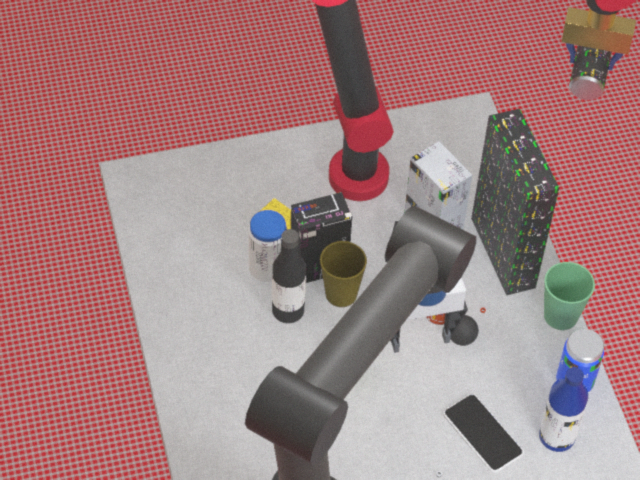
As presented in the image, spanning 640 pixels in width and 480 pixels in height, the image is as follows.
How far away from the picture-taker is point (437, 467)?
114.35 inches

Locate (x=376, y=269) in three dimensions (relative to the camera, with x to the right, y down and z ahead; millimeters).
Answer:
(106, 55, 3146)

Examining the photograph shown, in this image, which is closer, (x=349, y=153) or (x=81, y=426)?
(x=349, y=153)

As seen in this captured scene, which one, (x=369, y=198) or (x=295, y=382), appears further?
(x=369, y=198)

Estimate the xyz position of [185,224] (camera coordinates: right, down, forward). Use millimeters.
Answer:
(-256, -30, 3194)

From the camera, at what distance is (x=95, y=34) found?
4.735 meters

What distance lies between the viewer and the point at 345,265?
10.138 ft

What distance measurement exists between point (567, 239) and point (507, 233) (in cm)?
137.1

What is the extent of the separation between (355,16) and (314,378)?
73.6cm

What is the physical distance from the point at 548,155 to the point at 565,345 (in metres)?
1.653

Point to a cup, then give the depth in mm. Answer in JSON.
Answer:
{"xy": [566, 294], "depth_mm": 3092}

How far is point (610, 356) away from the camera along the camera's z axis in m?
4.154

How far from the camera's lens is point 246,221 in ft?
10.507

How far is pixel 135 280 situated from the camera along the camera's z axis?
311.6 centimetres

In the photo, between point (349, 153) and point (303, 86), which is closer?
point (349, 153)

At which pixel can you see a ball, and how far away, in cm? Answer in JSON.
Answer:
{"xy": [465, 332], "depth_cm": 301.0}

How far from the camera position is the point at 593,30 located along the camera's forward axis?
10.089ft

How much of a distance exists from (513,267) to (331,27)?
561 millimetres

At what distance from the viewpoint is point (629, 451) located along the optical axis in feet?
9.625
